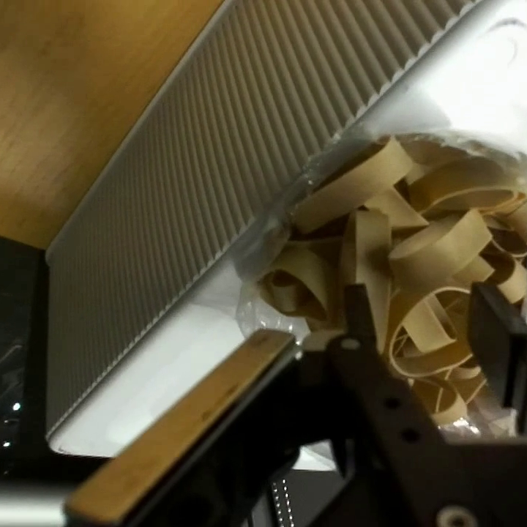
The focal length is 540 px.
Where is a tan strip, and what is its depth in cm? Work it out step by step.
Position in the image: (381, 170)
Edges: (296, 227), (405, 153)
Apparent size = √((405 - 296)² + (227 - 153)²) = 132 px
Physical size ≈ 5.0 cm
Depth = focal length · physical size / apparent size = 540 · 5.0 / 132 = 20.5 cm
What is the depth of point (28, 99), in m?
0.33
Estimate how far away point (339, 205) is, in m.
0.20
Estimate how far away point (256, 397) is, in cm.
10.8
